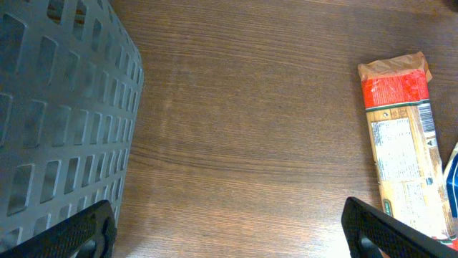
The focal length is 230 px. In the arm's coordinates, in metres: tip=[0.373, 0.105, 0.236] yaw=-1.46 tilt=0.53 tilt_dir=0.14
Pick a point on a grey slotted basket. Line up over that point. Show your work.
Grey slotted basket: at (58, 107)
Where the gripper would land: (231, 165)
Offset right in the picture: about -0.125 m
Offset up in the picture: about 0.052 m
Picture right, in the arm's axes = (cos(yaw), sin(yaw)) = (cos(-1.46), sin(-1.46)) = (0.111, -0.994)
Picture up, in the arm's axes = (-sin(yaw), cos(yaw)) = (0.994, 0.111)
Move = offset right * picture right + offset up * picture up = -0.125 * (0.111, -0.994) + 0.052 * (0.994, 0.111) = (0.038, 0.130) m
New position = tip + move = (0.373, 0.105) + (0.038, 0.130) = (0.411, 0.235) m
Distance to move = sqrt(0.038^2 + 0.130^2) = 0.135 m
Lined up already (within 0.02 m)? 0.135 >= 0.02, so no
